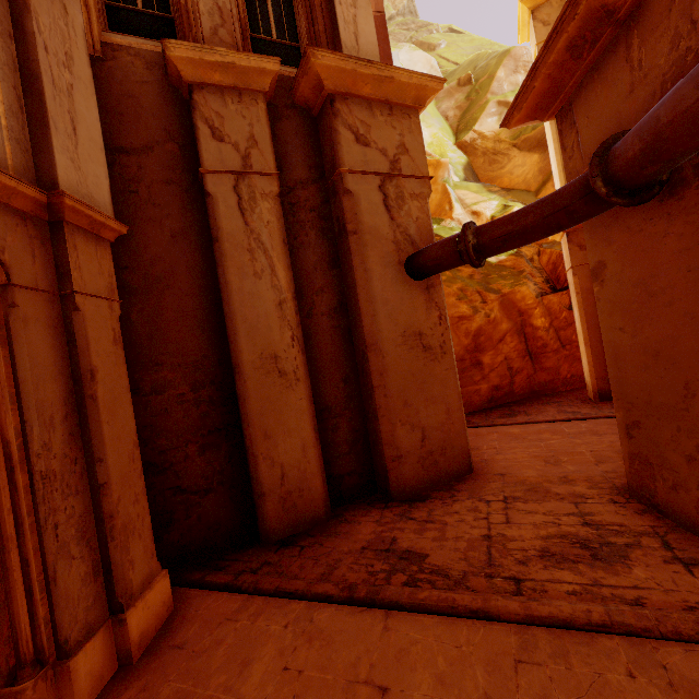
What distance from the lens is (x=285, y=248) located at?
5781 millimetres

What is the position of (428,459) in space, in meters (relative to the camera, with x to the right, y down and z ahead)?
(1.43, 1.98, 6.30)

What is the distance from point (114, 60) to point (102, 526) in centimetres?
648

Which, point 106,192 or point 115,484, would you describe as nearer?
point 115,484

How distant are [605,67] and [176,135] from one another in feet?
19.5

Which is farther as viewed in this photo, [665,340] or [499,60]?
[499,60]

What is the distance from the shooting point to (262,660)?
10.5 ft

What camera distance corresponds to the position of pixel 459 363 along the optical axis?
11805 millimetres

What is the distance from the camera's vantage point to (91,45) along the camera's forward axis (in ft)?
16.7

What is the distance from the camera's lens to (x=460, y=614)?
11.0 feet

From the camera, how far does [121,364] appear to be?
4016 millimetres

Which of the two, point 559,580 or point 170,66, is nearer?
point 559,580

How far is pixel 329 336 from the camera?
636cm

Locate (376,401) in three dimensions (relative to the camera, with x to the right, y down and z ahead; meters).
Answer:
(0.47, 0.90, 6.09)

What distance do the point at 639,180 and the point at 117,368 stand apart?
5644mm

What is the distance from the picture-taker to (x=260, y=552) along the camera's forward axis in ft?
16.8

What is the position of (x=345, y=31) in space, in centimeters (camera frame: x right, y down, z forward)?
(-7, -595, 653)

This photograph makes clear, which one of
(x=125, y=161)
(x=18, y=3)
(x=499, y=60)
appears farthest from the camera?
(x=499, y=60)

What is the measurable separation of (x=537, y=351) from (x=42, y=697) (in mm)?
14124

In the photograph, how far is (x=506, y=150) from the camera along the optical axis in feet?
60.0

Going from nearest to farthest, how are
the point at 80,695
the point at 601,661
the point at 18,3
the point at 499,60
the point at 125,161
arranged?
the point at 601,661, the point at 80,695, the point at 18,3, the point at 125,161, the point at 499,60

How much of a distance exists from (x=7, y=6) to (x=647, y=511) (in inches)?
359

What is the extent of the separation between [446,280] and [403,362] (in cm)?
740
